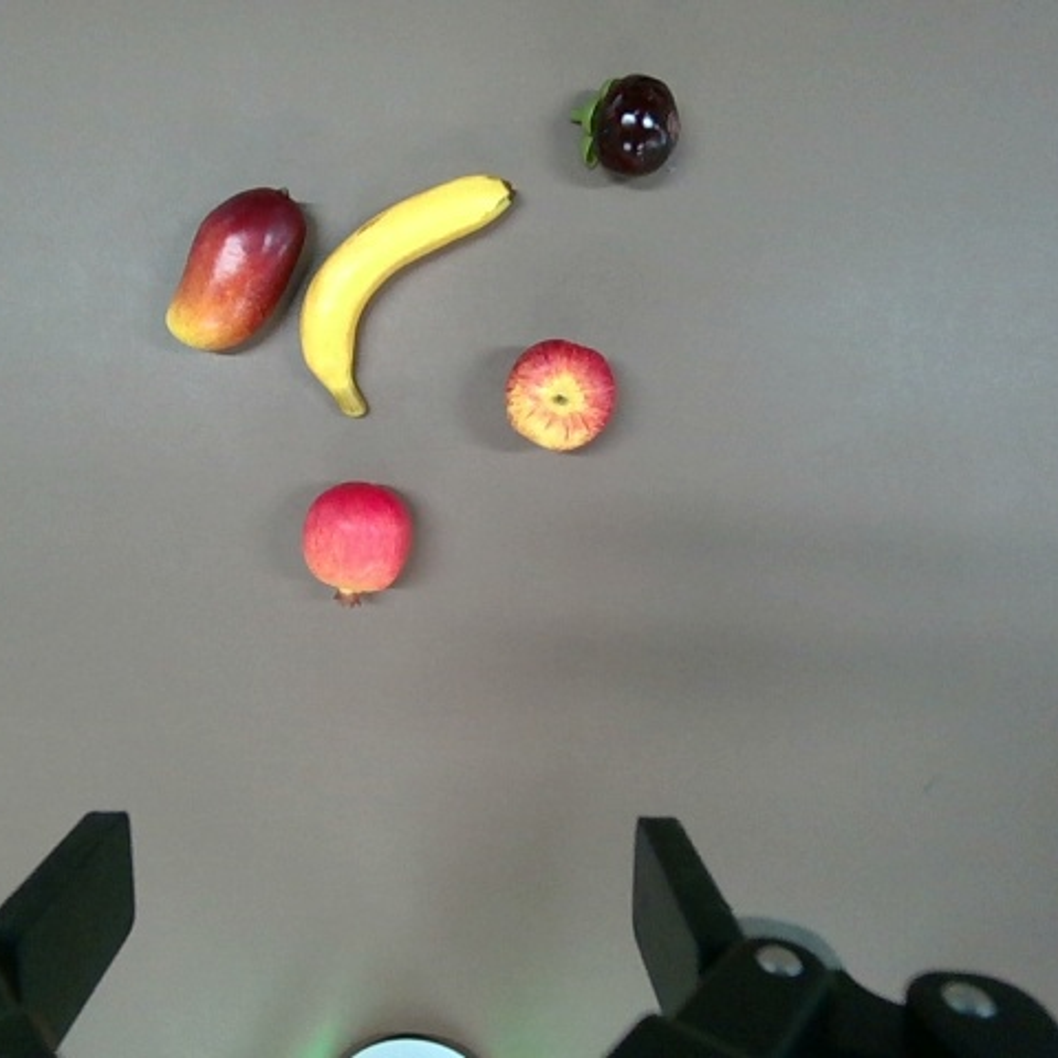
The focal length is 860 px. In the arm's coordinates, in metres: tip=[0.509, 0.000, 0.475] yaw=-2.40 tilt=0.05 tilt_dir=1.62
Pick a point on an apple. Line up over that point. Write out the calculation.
Apple: pixel (560, 397)
Spot straight below the gripper: (445, 538)
Error right in the image ≈ 0.079 m
Error up in the image ≈ 0.100 m
Image right, in the arm's axes = (cos(yaw), sin(yaw)) = (cos(-2.40), sin(-2.40)) = (-0.737, -0.675)
Image up, in the arm's axes = (-sin(yaw), cos(yaw)) = (0.675, -0.737)
Move = error right × image right + error up × image up = 0.079 × (-0.737, -0.675) + 0.100 × (0.675, -0.737) = (0.009, -0.127) m
New position = tip + move = (0.509, 0.000) + (0.009, -0.127) = (0.518, -0.127) m
Length of the move = √(0.009² + (-0.127)²) = 0.127 m
Lined up already (within 0.02 m)? 0.127 ≥ 0.02, so no
